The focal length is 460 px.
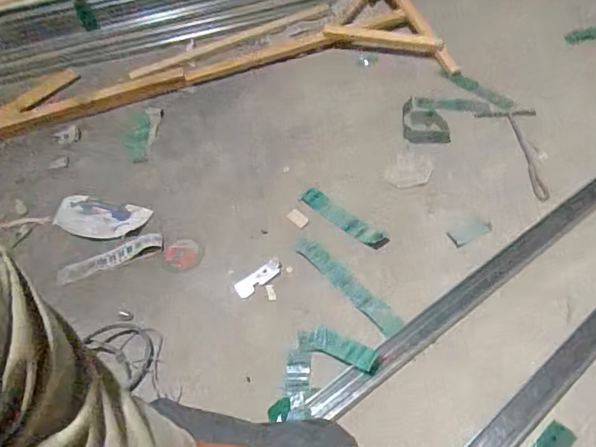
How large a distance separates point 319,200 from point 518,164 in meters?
0.460

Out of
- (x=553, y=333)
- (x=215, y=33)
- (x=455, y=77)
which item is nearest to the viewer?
(x=553, y=333)

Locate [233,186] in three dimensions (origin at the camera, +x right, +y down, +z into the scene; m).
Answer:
(-0.147, -0.087, 1.099)

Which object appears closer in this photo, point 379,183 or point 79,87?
point 379,183

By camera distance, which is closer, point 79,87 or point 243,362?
point 243,362

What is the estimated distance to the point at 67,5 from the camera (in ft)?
5.019

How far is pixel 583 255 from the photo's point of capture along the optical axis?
0.839 meters

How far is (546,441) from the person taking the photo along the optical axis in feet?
2.180

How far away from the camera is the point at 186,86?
1.377 m

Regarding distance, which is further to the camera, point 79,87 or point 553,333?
point 79,87

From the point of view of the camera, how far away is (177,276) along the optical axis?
3.171ft

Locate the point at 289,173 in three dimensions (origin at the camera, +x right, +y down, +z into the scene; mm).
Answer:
(-16, -120, 1124)

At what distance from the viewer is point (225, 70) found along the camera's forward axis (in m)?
1.384

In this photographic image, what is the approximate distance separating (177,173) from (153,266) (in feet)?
0.839

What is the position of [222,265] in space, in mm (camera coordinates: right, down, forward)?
(-150, 85, 963)

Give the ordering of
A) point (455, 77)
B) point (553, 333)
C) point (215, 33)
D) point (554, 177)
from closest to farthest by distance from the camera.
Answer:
1. point (553, 333)
2. point (554, 177)
3. point (455, 77)
4. point (215, 33)

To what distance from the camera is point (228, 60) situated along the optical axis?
1.391 m

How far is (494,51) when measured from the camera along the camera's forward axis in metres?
1.492

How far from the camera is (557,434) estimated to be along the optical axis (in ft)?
2.191

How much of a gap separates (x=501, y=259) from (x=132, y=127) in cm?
97.7

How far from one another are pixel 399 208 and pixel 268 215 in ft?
0.936

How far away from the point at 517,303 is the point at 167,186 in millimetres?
796

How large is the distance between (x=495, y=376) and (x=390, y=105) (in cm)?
74.5
